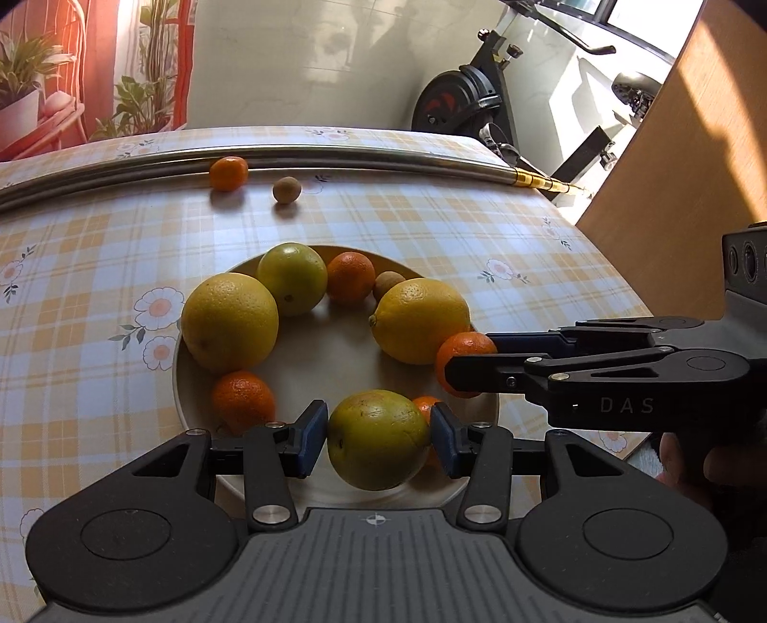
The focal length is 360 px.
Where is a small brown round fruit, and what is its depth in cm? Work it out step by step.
Pixel: (286, 189)
Edges: (273, 196), (300, 183)
Span in pixels = sqrt((300 - 273)**2 + (196 - 183)**2) = 30 px
Real span ~ 2.8 cm
Depth = focal length * real span / span in pixels = 360 * 2.8 / 30 = 33.6 cm
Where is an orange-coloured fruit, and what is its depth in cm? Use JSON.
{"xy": [243, 401], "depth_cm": 16.1}
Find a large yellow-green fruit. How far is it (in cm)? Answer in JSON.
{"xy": [379, 438], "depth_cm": 13.0}
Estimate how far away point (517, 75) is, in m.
1.107
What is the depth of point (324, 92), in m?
1.252
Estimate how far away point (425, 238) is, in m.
0.349
